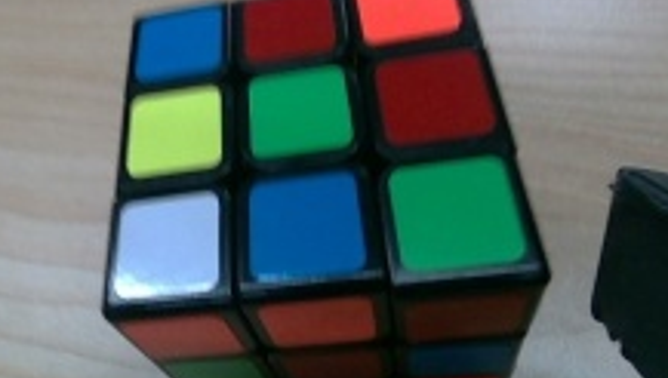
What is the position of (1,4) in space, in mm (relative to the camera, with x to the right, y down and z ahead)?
(-111, -62, 207)

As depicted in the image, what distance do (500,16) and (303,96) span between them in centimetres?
10.1

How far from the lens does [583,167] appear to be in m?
0.155

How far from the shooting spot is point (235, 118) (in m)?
0.094

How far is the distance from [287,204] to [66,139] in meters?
0.112

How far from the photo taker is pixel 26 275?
154 mm

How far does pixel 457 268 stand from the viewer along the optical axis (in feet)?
0.265

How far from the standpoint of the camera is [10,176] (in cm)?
17.0

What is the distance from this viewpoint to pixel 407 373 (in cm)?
11.2

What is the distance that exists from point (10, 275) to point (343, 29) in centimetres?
10.7

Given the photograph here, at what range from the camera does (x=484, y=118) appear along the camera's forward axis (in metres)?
0.089

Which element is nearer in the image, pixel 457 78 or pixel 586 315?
pixel 457 78

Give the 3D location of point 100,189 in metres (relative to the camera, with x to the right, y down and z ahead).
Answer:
(-0.060, 0.000, 0.165)

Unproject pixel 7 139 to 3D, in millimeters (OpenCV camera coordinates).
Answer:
(-92, -14, 177)

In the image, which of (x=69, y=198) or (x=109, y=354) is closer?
(x=109, y=354)

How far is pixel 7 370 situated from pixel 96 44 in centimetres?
9.8

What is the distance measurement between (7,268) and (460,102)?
0.120 m

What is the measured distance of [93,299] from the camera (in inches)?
5.87

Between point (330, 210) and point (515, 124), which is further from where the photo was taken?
point (515, 124)

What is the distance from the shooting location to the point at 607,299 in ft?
0.317

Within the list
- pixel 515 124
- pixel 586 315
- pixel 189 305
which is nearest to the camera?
pixel 189 305

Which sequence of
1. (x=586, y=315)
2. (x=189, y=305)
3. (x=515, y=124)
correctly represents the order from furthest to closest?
(x=515, y=124) > (x=586, y=315) > (x=189, y=305)
